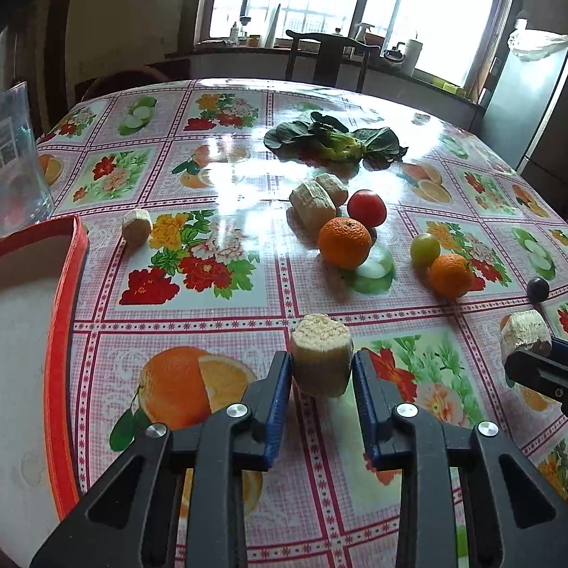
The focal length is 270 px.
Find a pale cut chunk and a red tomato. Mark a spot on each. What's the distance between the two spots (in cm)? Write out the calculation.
Pale cut chunk: at (321, 348), depth ≈ 10.2 cm
Red tomato: at (367, 207), depth ≈ 20.6 cm
Difference across the image ≈ 9.4 cm
Depth difference = 20.6 - 10.2 = 10.4 cm
Total distance = √(difference across the image² + depth difference²) = √(9.4² + 10.4²) = 14.0 cm
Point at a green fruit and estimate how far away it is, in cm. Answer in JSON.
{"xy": [425, 249], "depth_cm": 19.4}
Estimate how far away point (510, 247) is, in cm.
25.8
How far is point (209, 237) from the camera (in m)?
0.18
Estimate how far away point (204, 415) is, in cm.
11.0
